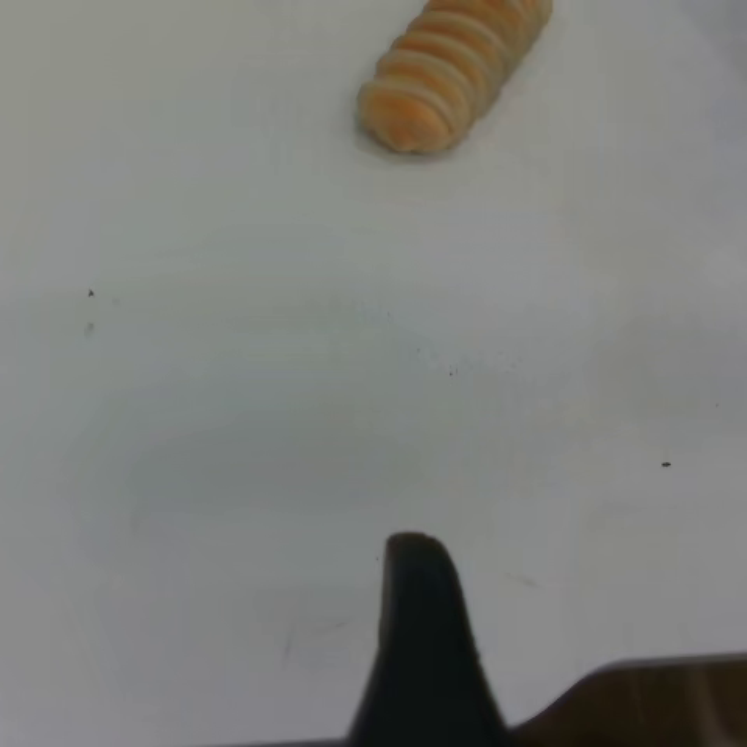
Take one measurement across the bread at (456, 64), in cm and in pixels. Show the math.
Real span ~ 6.1 cm
Edges: (407, 30), (497, 93)
Span in the image = sqrt((497 - 407)**2 + (93 - 30)**2) = 110 px
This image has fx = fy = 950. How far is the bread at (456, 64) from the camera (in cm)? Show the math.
Depth = focal length * real span / span in the image = 950 * 6.1 / 110 = 52.7 cm
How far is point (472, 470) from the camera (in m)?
0.45
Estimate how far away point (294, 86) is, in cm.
57.0
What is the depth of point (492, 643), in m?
0.42
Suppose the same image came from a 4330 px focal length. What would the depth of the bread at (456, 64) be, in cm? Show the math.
Depth = focal length * real span / span in the image = 4330 * 6.1 / 110 = 240.1 cm
